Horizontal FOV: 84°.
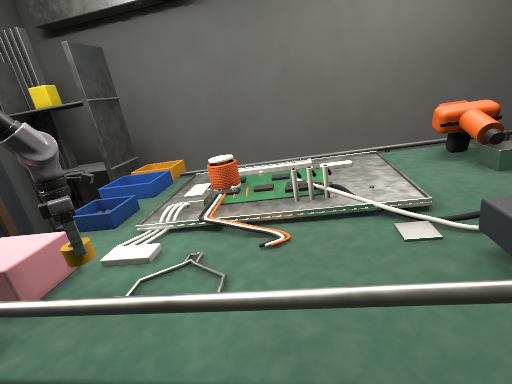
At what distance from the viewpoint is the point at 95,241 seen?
116.8 centimetres

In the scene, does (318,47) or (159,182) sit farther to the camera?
(318,47)

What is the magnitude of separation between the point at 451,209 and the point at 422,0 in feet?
5.933

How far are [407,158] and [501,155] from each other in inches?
16.63

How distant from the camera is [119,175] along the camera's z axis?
6.566 ft

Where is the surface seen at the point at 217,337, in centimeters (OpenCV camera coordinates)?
(-8.1, 30.5, 59.3)

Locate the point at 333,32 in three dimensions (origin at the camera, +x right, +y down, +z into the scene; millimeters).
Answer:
(578, -1189, 2108)

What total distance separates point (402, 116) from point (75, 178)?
229.7 cm

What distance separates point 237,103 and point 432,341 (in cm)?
218.7

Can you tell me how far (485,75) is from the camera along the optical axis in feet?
6.795

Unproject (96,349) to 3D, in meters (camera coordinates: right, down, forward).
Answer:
(-0.348, 0.344, 0.617)

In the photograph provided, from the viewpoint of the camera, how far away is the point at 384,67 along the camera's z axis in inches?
84.33

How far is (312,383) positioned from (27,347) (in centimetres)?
65.4

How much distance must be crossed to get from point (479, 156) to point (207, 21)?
2035 mm

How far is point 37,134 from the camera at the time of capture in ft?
2.162

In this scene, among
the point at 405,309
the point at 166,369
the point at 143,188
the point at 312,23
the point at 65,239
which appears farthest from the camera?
the point at 312,23

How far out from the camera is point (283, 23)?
6.994ft

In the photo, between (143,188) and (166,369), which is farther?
(143,188)

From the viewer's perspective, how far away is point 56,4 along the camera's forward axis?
7.102 feet

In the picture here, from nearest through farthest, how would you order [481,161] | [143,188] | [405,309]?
[405,309] → [481,161] → [143,188]

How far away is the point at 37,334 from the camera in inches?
27.31

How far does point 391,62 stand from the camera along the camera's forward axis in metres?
2.124
